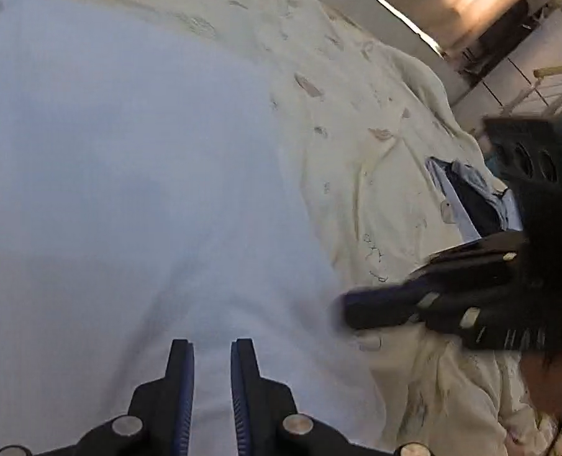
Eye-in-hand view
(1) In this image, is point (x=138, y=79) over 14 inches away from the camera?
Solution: no
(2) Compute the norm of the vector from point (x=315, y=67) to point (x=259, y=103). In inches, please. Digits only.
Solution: 9.0
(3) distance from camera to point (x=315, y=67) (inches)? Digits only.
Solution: 19.5
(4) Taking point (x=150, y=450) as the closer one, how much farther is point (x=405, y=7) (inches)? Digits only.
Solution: 76.2
